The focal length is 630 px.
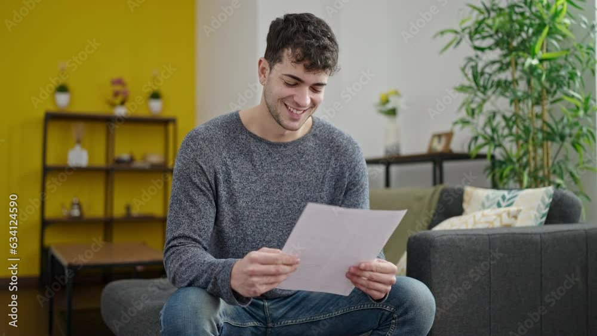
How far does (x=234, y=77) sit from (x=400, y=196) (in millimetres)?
2294

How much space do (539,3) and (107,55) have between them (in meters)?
3.91

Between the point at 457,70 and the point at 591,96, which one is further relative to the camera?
the point at 457,70

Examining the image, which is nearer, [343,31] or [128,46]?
[343,31]

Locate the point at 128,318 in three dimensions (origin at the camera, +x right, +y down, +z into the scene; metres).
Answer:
(-0.57, 0.50, 2.08)

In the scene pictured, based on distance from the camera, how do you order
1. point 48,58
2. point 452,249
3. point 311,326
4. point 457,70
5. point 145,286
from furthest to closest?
point 48,58 > point 457,70 > point 145,286 > point 452,249 > point 311,326

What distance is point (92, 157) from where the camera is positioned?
18.2 feet

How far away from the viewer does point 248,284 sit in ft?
4.28

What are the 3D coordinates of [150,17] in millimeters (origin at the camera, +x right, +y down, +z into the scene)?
(-1372, -1391, 5809)

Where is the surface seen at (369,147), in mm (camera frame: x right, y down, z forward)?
(555, -158, 4887)

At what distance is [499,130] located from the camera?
3852 millimetres

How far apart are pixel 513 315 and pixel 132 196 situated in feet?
14.1

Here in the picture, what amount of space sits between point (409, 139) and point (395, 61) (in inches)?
25.1

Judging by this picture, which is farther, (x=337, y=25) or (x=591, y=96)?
(x=337, y=25)

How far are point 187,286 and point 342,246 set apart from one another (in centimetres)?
37

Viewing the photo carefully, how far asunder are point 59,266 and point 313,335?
4245 mm

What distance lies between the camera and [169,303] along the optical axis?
1384 millimetres

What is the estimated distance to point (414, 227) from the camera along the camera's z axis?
9.50 ft

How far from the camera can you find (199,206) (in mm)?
1524

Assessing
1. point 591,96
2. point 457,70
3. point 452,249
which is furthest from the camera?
point 457,70

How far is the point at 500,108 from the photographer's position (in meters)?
3.84

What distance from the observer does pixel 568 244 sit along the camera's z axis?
2135mm

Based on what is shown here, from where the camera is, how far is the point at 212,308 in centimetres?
139
